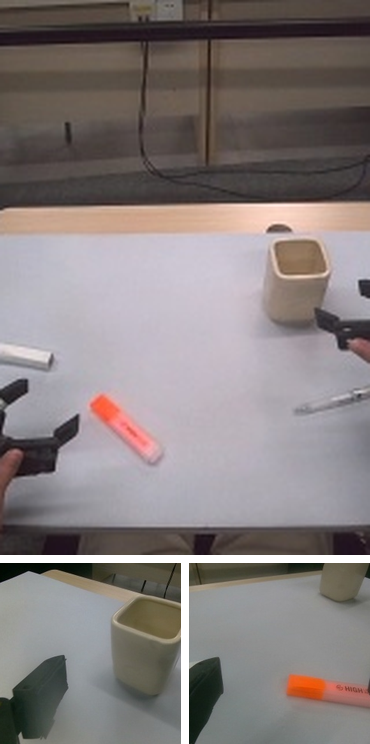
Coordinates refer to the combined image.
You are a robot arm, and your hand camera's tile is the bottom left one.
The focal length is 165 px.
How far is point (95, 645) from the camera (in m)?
0.310
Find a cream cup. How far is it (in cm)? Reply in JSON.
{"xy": [151, 642], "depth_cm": 16.4}
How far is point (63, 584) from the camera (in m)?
0.492
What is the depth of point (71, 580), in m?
0.559
